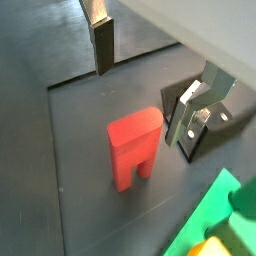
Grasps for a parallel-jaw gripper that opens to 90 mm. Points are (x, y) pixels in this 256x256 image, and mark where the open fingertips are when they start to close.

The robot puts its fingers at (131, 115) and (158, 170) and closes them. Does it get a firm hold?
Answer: Yes

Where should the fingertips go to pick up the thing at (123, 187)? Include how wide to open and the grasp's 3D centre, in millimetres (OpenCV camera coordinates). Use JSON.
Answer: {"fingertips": [[103, 158], [163, 129]], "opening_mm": 81, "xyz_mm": [12, 14, 196]}

